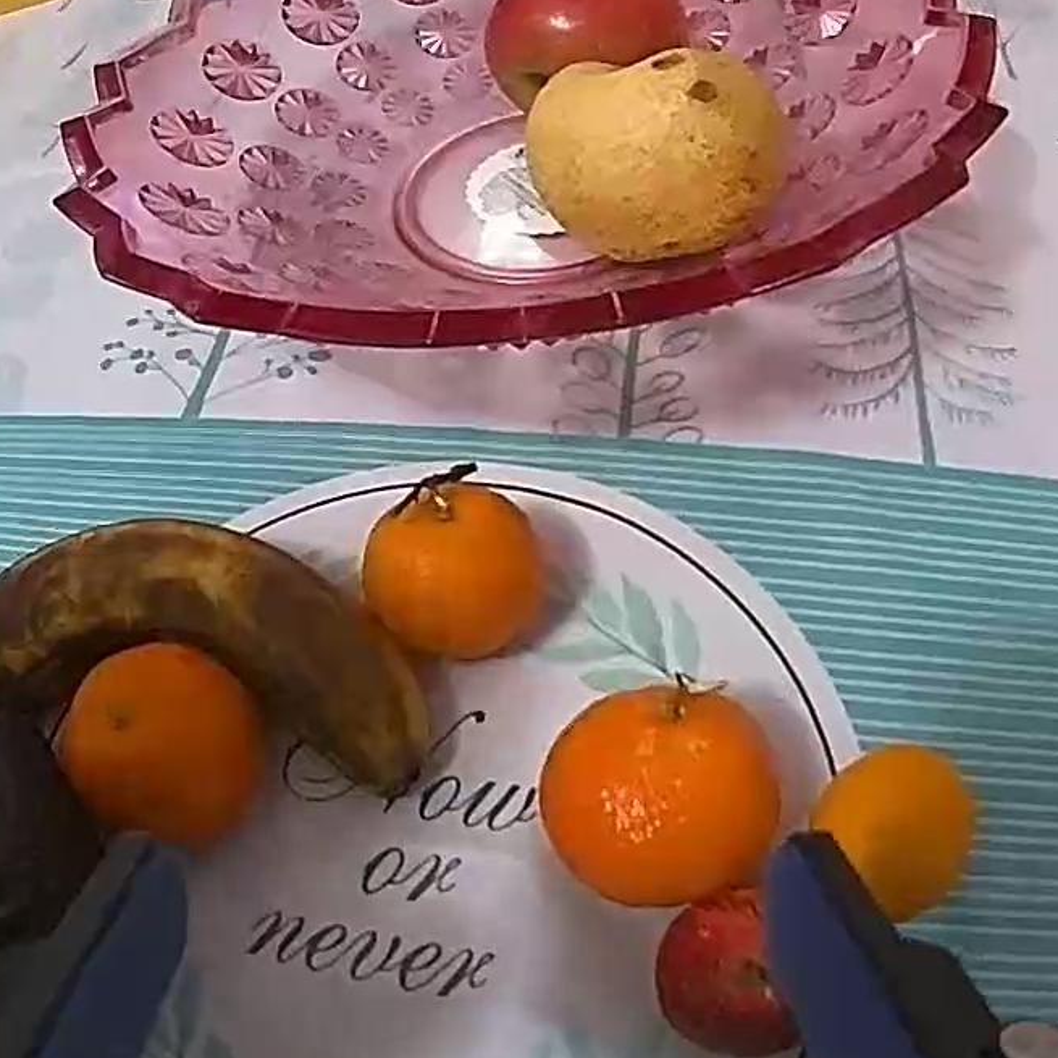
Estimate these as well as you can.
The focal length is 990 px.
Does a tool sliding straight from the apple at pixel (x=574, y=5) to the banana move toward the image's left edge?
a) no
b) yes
b)
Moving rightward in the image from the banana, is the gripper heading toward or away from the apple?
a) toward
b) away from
a)
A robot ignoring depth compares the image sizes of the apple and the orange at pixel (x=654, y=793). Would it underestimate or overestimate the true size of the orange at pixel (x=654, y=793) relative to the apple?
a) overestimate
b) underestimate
a)
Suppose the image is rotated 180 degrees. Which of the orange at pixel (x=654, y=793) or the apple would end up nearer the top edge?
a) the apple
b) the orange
b)
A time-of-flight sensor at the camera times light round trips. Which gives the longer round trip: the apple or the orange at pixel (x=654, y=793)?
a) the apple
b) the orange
a)
